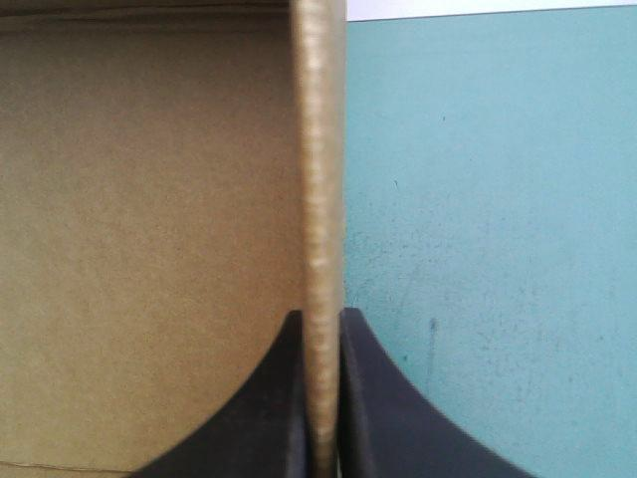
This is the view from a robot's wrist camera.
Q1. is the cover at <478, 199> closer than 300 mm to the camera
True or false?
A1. false

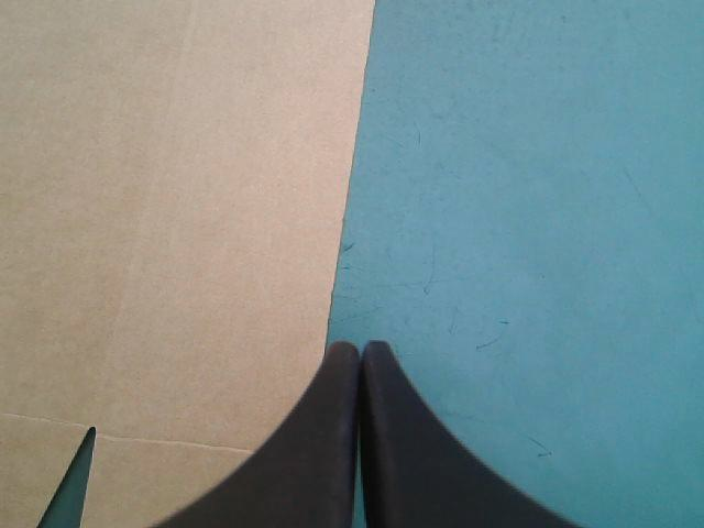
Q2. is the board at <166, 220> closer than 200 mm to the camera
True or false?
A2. false

